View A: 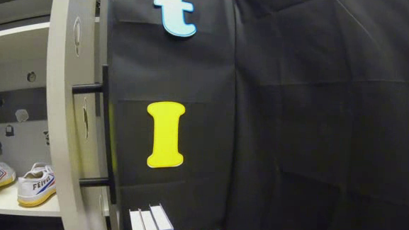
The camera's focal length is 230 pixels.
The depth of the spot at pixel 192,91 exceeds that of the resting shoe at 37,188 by sixty-eight centimetres.
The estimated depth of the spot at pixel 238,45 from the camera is one hundred sixteen centimetres.
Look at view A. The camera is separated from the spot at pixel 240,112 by one hundred thirteen centimetres.
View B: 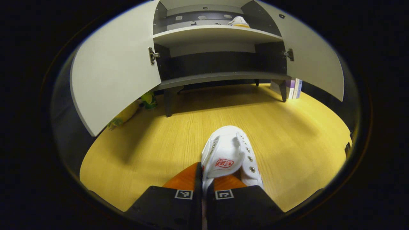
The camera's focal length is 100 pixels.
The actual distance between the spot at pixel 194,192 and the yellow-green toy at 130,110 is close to forty-five centimetres.
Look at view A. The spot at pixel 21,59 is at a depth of fifty-three centimetres.
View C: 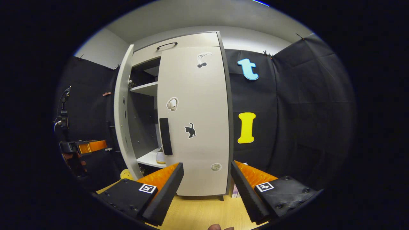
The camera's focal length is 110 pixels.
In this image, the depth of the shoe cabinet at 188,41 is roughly thirty-six centimetres.
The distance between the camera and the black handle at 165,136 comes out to thirty-five centimetres.
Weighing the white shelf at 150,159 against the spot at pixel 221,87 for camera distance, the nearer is the spot at pixel 221,87.
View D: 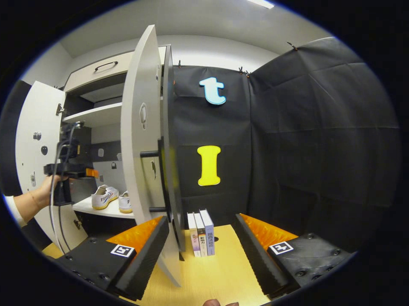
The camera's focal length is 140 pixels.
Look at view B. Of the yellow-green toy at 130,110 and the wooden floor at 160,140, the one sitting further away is the yellow-green toy.
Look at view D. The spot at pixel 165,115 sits thirty-nine centimetres from the camera.
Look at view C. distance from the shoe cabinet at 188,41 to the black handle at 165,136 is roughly fifty centimetres
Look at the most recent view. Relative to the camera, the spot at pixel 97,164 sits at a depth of sixty-one centimetres.
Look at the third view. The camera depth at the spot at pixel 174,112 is thirty-six centimetres.
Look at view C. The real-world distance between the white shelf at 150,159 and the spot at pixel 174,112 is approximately thirty-seven centimetres.
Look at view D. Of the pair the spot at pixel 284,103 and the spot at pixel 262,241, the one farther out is the spot at pixel 284,103.
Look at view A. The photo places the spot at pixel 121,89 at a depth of ninety-one centimetres.
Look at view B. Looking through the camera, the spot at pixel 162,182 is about fourteen centimetres away.
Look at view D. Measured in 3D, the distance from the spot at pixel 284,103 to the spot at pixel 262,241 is ninety-two centimetres.
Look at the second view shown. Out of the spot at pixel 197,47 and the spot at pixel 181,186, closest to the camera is the spot at pixel 181,186.
